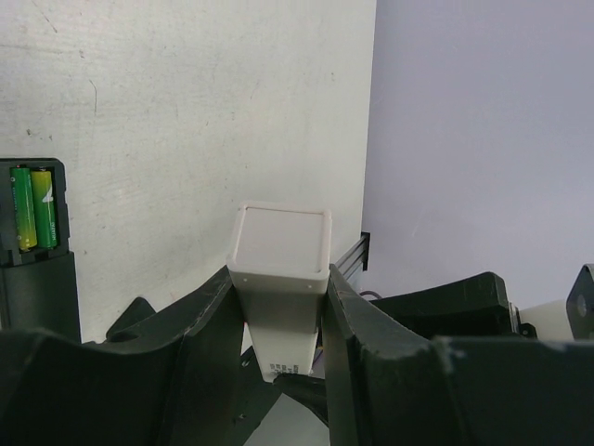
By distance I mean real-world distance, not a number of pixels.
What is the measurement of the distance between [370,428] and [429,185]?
2.359 ft

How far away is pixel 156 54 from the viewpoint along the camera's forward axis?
0.26m

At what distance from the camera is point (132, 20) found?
0.24 metres

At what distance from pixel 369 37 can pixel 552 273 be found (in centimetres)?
54.3

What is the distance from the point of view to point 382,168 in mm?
754

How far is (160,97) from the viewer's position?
0.877 feet

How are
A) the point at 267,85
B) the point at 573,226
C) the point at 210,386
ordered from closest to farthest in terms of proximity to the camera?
the point at 210,386 → the point at 267,85 → the point at 573,226

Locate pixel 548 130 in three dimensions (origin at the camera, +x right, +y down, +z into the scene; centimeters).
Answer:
(42.4, -16.1, 60.2)

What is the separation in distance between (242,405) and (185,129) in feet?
1.12

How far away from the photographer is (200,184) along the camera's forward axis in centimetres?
32.2

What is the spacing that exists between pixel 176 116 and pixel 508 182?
60.6 centimetres

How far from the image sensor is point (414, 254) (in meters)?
0.78

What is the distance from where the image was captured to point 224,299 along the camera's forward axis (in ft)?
0.34

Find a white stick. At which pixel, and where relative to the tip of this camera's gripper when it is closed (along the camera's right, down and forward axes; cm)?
(278, 279), offset (0.0, -0.2, -4.4)

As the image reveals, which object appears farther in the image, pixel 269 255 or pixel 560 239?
pixel 560 239

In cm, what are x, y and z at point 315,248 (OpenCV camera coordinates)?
(0.6, 0.6, 10.8)

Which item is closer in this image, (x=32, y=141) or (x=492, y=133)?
(x=32, y=141)

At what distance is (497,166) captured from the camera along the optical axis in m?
0.66
